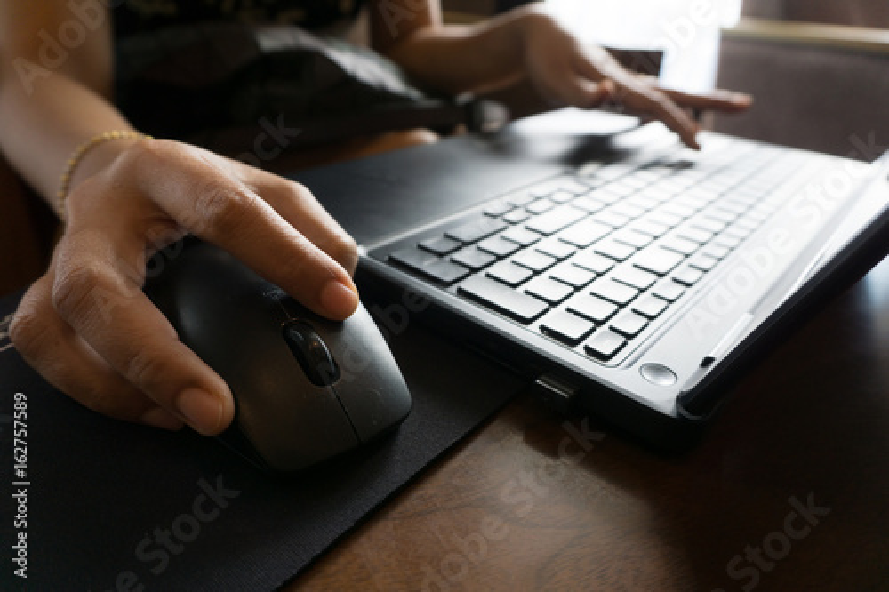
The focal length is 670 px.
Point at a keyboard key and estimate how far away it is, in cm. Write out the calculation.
Pixel: (504, 299)
Edges: (461, 285), (543, 313)
Size in pixels = √((543 - 461)² + (313 - 285)²) = 87 px
True size ≈ 3.6 cm
Distance from the camera = focal length × true size / size in pixels = 670 × 3.6 / 87 = 27.7 cm
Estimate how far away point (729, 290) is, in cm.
29.4
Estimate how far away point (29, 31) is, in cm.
42.9
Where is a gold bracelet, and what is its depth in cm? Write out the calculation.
Pixel: (80, 157)
Edges: (57, 192), (132, 130)
Size in pixels = √((132 - 57)² + (192 - 130)²) = 97 px
True size ≈ 5.1 cm
Distance from the camera = focal length × true size / size in pixels = 670 × 5.1 / 97 = 35.2 cm
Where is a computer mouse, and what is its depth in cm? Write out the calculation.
Pixel: (281, 361)
Edges: (159, 264), (376, 438)
Size in pixels = √((376 - 159)² + (438 - 264)²) = 278 px
True size ≈ 9.8 cm
Distance from the camera = focal length × true size / size in pixels = 670 × 9.8 / 278 = 23.6 cm
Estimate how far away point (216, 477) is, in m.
0.222
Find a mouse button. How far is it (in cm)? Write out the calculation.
Pixel: (370, 379)
Edges: (356, 312), (381, 432)
Size in pixels = √((381 - 356)² + (432 - 312)²) = 123 px
True size ≈ 4.4 cm
Distance from the camera = focal length × true size / size in pixels = 670 × 4.4 / 123 = 24.0 cm
